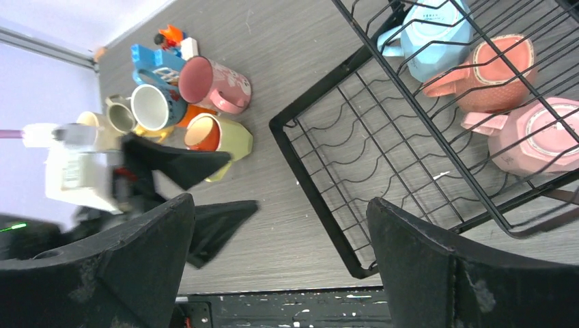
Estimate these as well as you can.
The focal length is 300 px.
Which would a vertical shutter slit moving right-to-left across the frame expose first, the pink mug near <214, 87> or the light blue cup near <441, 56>?

the light blue cup

When the pink mug near <214, 87> is pulled away from the light blue cup, which side of the pink mug near <214, 87> goes last, right or left?

right

Would pushing the orange mug near <491, 99> toward the gripper mean moving it leftward in the camera's view?

yes

